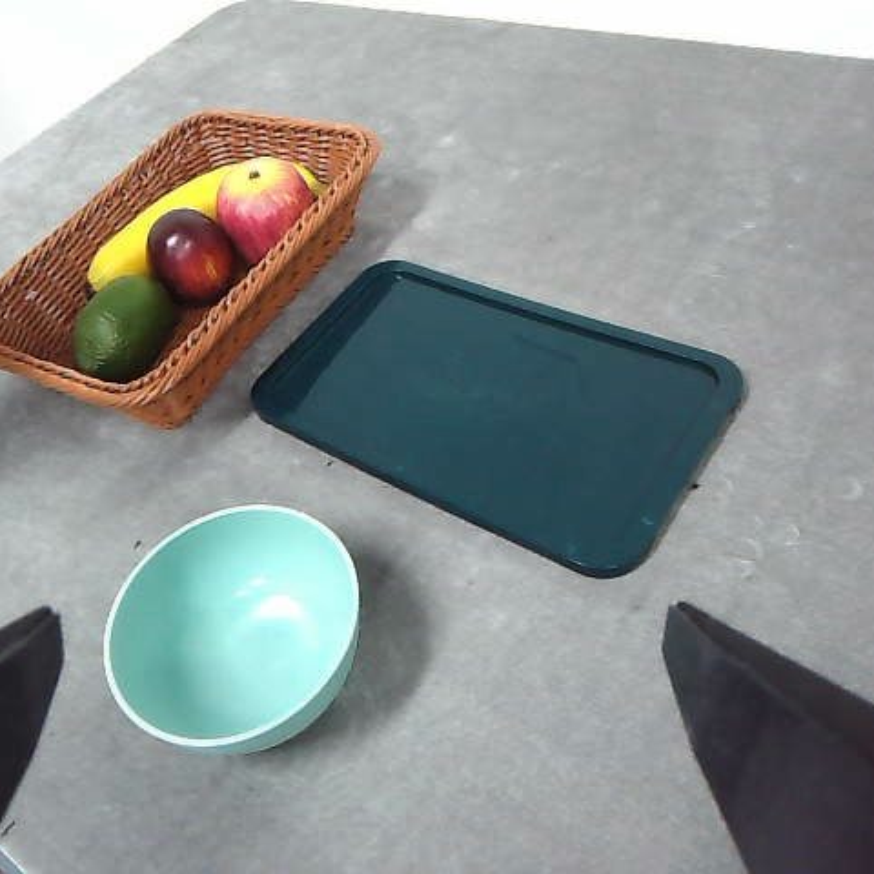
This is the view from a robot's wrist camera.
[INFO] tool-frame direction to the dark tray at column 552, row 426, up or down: down
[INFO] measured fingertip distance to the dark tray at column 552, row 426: 367 mm
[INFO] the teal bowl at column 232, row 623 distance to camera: 425 mm
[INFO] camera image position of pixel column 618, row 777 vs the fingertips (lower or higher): lower
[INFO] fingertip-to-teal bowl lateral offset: 68 mm left
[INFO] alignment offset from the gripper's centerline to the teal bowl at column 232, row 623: 68 mm left, 173 mm down
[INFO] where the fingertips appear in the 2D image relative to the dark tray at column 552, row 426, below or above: below
